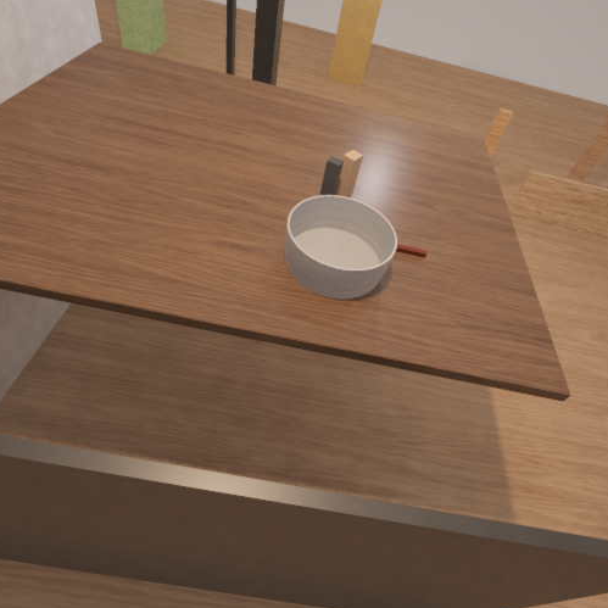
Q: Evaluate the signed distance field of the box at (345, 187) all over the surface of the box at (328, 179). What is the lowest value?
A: 1.8 centimetres
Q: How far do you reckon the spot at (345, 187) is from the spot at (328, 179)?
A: 6.3 centimetres
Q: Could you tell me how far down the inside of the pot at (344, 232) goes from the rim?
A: 9.0 centimetres
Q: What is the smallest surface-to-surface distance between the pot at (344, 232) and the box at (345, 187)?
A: 12.5 centimetres
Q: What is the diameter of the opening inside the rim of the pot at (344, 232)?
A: 22.7 centimetres
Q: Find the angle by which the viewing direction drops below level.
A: 50 degrees
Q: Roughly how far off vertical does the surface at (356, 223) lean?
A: 5 degrees
